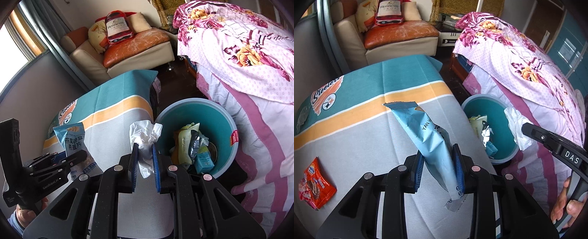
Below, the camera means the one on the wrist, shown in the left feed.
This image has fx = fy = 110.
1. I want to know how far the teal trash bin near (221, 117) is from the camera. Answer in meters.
0.273 meters
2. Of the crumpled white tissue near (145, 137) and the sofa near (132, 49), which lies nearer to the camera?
The crumpled white tissue
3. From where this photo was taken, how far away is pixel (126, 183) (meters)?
0.067 meters
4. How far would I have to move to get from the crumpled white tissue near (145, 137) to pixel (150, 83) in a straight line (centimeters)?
36.0 centimeters
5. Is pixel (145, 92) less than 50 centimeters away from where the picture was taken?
Yes
